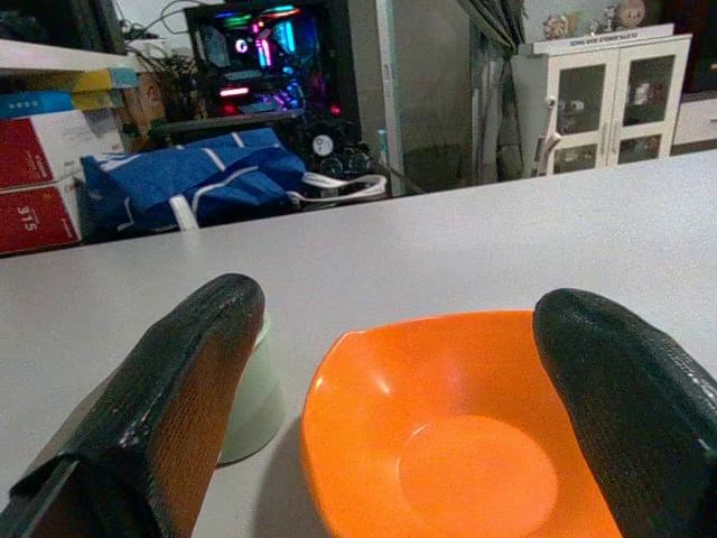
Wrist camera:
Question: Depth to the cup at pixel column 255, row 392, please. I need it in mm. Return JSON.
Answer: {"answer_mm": 287}

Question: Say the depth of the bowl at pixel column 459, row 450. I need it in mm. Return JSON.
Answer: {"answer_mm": 273}

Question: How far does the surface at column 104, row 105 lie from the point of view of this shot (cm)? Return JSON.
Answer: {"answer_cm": 88.6}

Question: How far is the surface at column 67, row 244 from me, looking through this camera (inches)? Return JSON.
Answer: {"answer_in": 31.0}

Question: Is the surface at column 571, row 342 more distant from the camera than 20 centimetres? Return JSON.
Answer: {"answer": false}

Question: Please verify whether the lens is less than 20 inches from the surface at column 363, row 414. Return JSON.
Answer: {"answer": true}

